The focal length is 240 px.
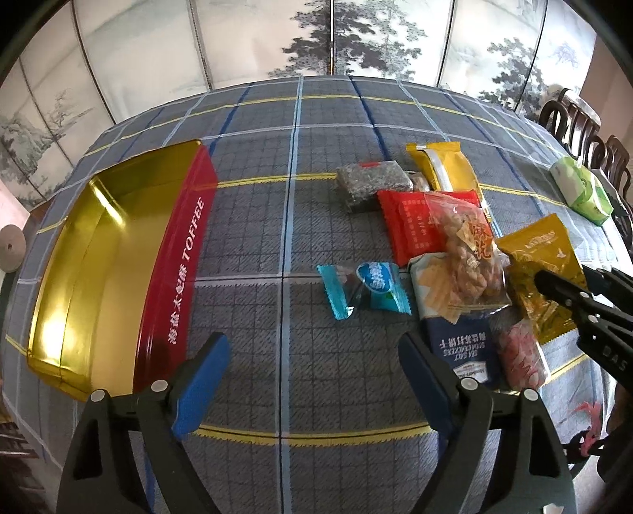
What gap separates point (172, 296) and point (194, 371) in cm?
7.9

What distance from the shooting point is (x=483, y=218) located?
0.15 metres

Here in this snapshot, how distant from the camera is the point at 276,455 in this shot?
0.377 feet

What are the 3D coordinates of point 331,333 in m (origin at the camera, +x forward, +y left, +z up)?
(0.153, -0.010, -0.042)

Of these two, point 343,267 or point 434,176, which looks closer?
point 343,267

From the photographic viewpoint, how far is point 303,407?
0.428 feet

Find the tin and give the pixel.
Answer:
(95, 268)

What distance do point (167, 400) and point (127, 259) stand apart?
190 millimetres

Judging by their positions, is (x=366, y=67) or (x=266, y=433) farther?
(x=366, y=67)

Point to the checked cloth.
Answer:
(245,221)

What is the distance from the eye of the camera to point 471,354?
0.13 m

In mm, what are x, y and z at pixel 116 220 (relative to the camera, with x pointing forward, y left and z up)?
(212, 234, 56)

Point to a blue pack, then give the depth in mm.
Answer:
(465, 346), 129 mm

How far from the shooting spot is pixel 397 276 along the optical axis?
163 millimetres

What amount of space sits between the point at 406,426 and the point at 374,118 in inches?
13.87

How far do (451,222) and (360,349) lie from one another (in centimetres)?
11.0

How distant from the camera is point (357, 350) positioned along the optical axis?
14.7cm

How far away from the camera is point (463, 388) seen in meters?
0.07

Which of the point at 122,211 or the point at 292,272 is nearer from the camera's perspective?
the point at 292,272

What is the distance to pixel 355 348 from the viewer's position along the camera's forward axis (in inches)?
5.83
